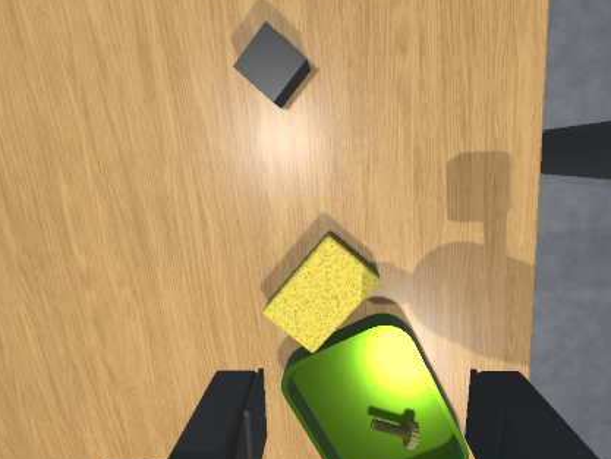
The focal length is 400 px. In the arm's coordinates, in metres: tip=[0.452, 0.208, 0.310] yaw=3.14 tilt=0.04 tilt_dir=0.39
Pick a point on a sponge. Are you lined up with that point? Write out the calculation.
Sponge: pixel (321, 292)
Where the gripper would land: (351, 232)
Gap right in the image ≈ -0.029 m
Gap up in the image ≈ -0.052 m
Image right, in the arm's axes = (cos(yaw), sin(yaw)) = (cos(3.14), sin(3.14)) = (-1.000, 0.002)
Image up, in the arm's axes = (-sin(yaw), cos(yaw)) = (-0.002, -1.000)
Move = gap right × image right + gap up × image up = -0.029 × (-1.000, 0.002) + (-0.052) × (-0.002, -1.000) = (0.029, 0.052) m
New position = tip + move = (0.452, 0.208) + (0.029, 0.052) = (0.481, 0.260) m
Length of the move = √(0.029² + 0.052²) = 0.060 m
Lined up (within 0.02 m)? 0.060 ≥ 0.02, so no
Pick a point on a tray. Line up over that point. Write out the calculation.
Tray: pixel (368, 393)
Where the gripper would land: (351, 232)
Gap right in the image ≈ 0.019 m
Gap up in the image ≈ -0.178 m
Image right, in the arm's axes = (cos(yaw), sin(yaw)) = (cos(3.14), sin(3.14)) = (-1.000, 0.002)
Image up, in the arm's axes = (-sin(yaw), cos(yaw)) = (-0.002, -1.000)
Move = gap right × image right + gap up × image up = 0.019 × (-1.000, 0.002) + (-0.178) × (-0.002, -1.000) = (-0.019, 0.178) m
New position = tip + move = (0.452, 0.208) + (-0.019, 0.178) = (0.433, 0.386) m
Length of the move = √((-0.019)² + 0.178²) = 0.179 m
Already lined up (within 0.02 m)? 0.179 ≥ 0.02, so no
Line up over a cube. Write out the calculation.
Cube: pixel (273, 65)
Where the gripper would land: (351, 232)
Gap right in the image ≈ -0.064 m
Gap up in the image ≈ 0.144 m
Image right, in the arm's axes = (cos(yaw), sin(yaw)) = (cos(3.14), sin(3.14)) = (-1.000, 0.002)
Image up, in the arm's axes = (-sin(yaw), cos(yaw)) = (-0.002, -1.000)
Move = gap right × image right + gap up × image up = -0.064 × (-1.000, 0.002) + 0.144 × (-0.002, -1.000) = (0.064, -0.144) m
New position = tip + move = (0.452, 0.208) + (0.064, -0.144) = (0.516, 0.064) m
Length of the move = √(0.064² + (-0.144)²) = 0.158 m
Already lined up (within 0.02 m)? 0.158 ≥ 0.02, so no
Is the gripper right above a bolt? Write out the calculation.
Bolt: pixel (402, 431)
Where the gripper would land: (351, 232)
Gap right in the image ≈ 0.054 m
Gap up in the image ≈ -0.212 m
Image right, in the arm's axes = (cos(yaw), sin(yaw)) = (cos(3.14), sin(3.14)) = (-1.000, 0.002)
Image up, in the arm's axes = (-sin(yaw), cos(yaw)) = (-0.002, -1.000)
Move = gap right × image right + gap up × image up = 0.054 × (-1.000, 0.002) + (-0.212) × (-0.002, -1.000) = (-0.054, 0.212) m
New position = tip + move = (0.452, 0.208) + (-0.054, 0.212) = (0.398, 0.420) m
Length of the move = √((-0.054)² + 0.212²) = 0.219 m
Lined up (within 0.02 m)? 0.219 ≥ 0.02, so no
